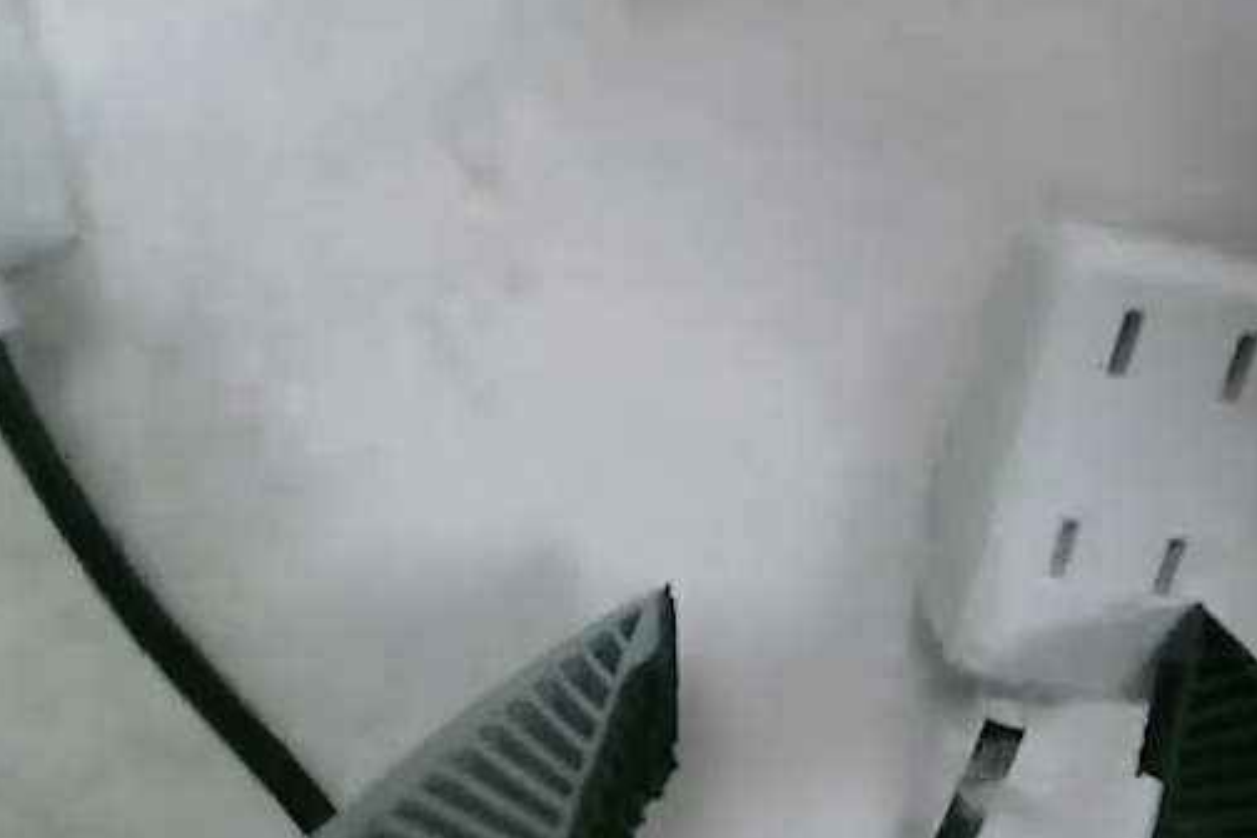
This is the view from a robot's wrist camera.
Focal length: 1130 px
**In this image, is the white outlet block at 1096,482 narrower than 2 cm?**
No

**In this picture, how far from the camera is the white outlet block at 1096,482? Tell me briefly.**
In camera coordinates, the white outlet block at 1096,482 has a depth of 12.3 cm.

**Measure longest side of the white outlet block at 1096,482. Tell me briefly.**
End to end, the white outlet block at 1096,482 spans about 5.3 cm.

